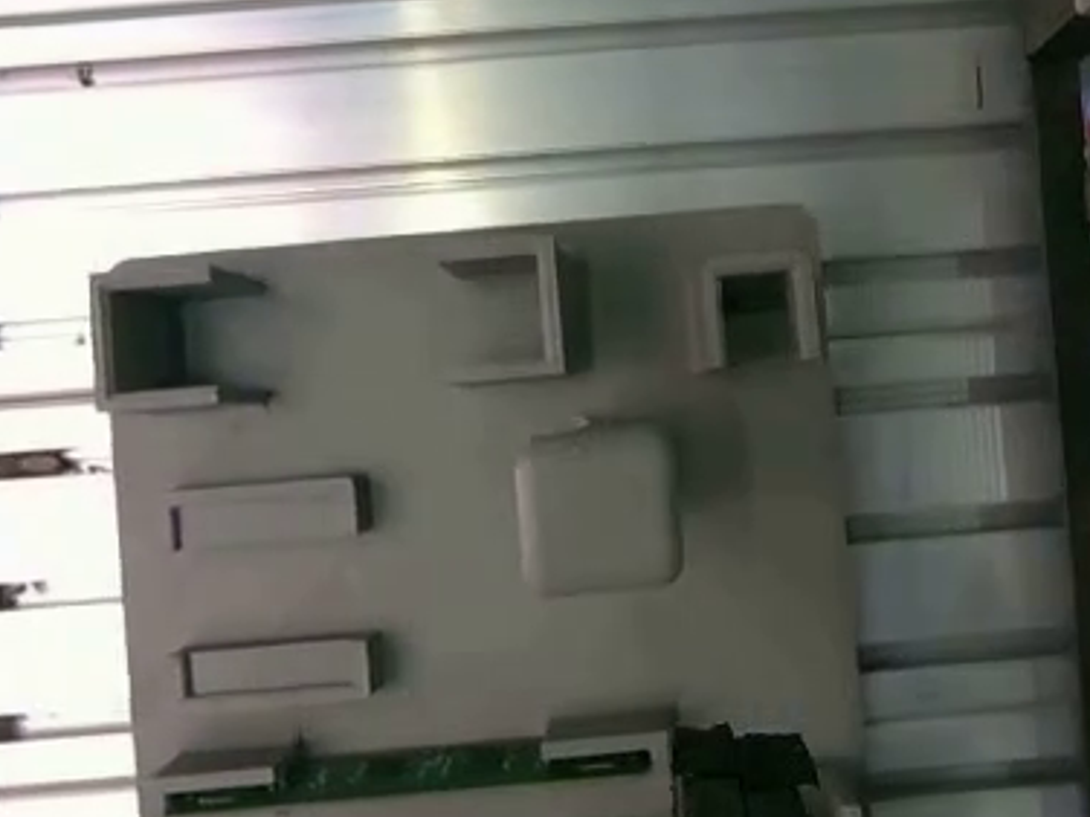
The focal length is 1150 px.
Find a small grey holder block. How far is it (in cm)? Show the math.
Position in the image: (143, 305)
Opposite edges: (175, 266), (183, 410)
Size in pixels = √((183 − 175)² + (410 − 266)²) = 144 px
Physical size ≈ 3.9 cm
Depth = focal length × physical size / size in pixels = 1150 × 3.9 / 144 = 31.1 cm
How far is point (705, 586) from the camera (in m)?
0.346
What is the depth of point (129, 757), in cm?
34.6
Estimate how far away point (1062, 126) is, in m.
0.341
